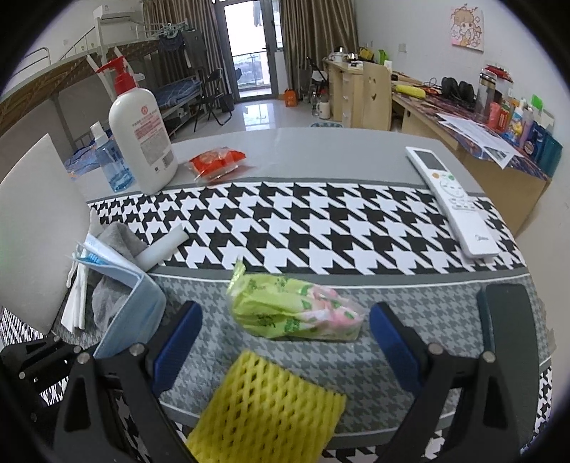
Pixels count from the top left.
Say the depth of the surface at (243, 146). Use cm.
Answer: 30.2 cm
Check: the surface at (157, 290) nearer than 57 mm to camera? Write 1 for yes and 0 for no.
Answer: 0
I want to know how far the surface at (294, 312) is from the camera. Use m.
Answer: 0.103 m
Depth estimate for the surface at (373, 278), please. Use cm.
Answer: 15.1 cm
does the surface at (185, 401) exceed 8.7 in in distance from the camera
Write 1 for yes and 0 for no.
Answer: 0
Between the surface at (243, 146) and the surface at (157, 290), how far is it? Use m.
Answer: 0.250 m
